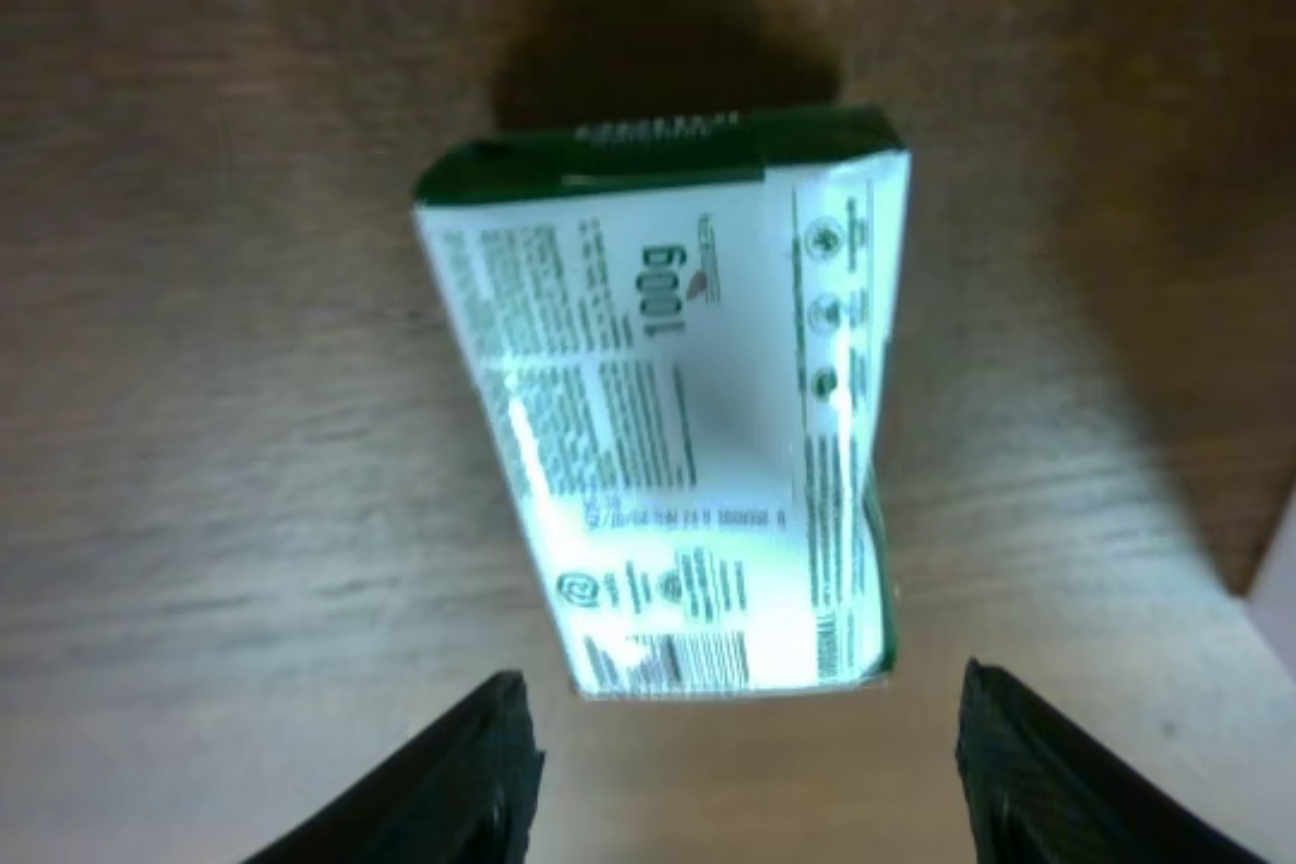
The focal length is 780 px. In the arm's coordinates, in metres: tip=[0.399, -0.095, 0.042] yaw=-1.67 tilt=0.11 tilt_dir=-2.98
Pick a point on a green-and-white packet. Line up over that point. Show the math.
Green-and-white packet: pixel (670, 433)
Spot straight below the gripper: (746, 583)
Gap right in the picture: about -0.010 m
Gap up in the picture: about 0.026 m
Picture right, in the arm's axes = (cos(yaw), sin(yaw)) = (cos(-1.67), sin(-1.67)) = (-0.099, -0.995)
Picture up, in the arm's axes = (-sin(yaw), cos(yaw)) = (0.995, -0.099)
Move = gap right * picture right + gap up * picture up = -0.010 * (-0.099, -0.995) + 0.026 * (0.995, -0.099) = (0.027, 0.007) m
New position = tip + move = (0.399, -0.095) + (0.027, 0.007) = (0.426, -0.088) m
Distance to move = sqrt(0.027^2 + 0.007^2) = 0.028 m
Lined up before moving (within 0.02 m)? 0.028 >= 0.02, so no
